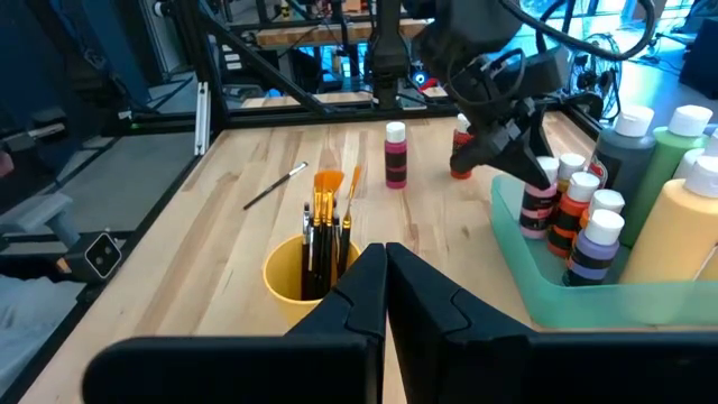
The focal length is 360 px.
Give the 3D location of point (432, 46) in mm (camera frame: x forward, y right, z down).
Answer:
(361, 75, -151)

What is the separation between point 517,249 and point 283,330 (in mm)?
255

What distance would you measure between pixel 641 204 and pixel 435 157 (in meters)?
0.31

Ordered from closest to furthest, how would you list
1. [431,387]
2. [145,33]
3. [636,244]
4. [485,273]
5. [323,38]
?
1. [431,387]
2. [636,244]
3. [485,273]
4. [323,38]
5. [145,33]

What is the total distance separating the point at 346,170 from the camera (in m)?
0.62

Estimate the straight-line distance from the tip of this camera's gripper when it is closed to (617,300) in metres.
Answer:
0.30

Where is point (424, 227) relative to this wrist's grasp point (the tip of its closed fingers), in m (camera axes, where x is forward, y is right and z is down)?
(0.376, 0.080, 0.021)

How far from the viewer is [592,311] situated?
0.32 metres

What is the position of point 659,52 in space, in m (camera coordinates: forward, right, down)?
(3.425, 2.884, -1.387)

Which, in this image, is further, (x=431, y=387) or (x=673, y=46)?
(x=673, y=46)

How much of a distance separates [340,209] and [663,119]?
113.86 inches

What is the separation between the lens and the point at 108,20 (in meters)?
3.04

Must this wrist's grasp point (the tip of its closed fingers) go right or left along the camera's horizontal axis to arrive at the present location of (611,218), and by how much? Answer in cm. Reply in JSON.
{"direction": "right", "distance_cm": 21.5}

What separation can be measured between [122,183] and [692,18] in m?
4.90

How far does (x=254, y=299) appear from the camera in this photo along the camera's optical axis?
1.326 ft

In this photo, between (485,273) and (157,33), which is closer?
(485,273)

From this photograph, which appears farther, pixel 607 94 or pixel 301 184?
pixel 607 94

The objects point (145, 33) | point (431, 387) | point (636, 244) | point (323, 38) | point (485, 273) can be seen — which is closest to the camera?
point (431, 387)

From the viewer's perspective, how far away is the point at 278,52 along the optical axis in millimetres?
1683

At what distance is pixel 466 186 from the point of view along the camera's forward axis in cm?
55.3

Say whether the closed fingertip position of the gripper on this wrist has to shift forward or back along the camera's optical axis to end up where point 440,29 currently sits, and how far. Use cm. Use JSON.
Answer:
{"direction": "forward", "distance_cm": 22.4}

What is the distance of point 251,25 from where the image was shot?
1705mm

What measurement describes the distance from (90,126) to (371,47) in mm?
2916

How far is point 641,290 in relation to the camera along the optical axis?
0.986 feet

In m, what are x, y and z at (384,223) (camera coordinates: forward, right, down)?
(0.495, 0.037, 0.035)

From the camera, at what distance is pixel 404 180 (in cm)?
55.8

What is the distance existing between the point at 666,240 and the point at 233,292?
42.0 centimetres
